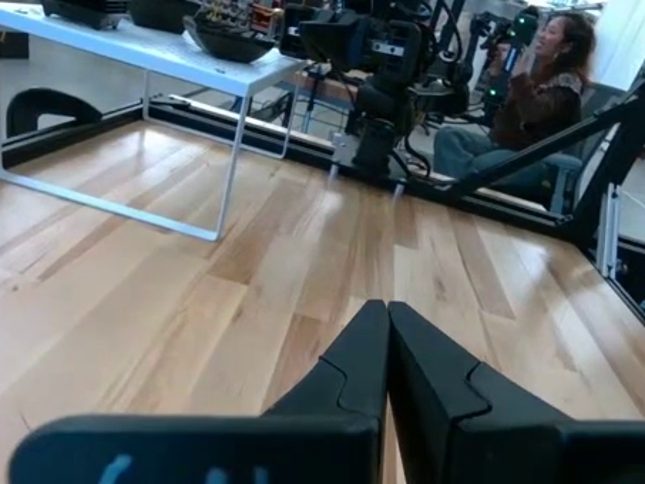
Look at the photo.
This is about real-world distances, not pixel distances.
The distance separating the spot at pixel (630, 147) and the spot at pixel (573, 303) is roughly 11.6 in.
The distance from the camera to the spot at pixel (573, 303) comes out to 20.9 in.
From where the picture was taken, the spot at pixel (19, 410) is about 9.9 in away.
